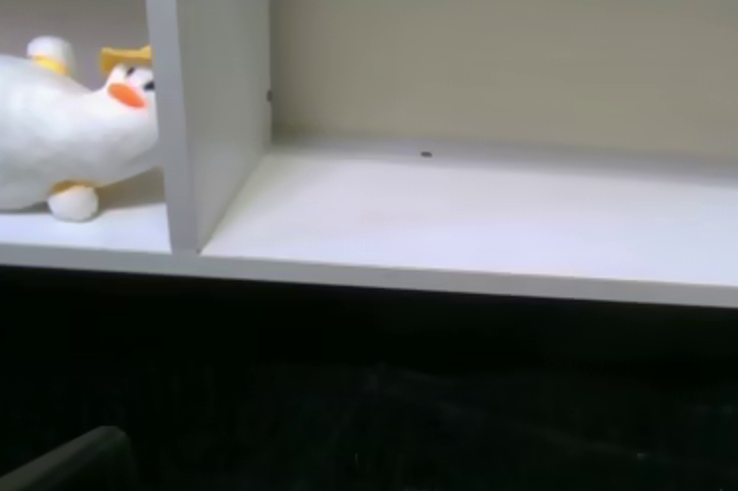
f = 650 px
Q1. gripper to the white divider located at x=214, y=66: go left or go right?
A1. Left.

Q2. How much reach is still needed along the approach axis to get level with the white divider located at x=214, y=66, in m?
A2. 0.241 metres.

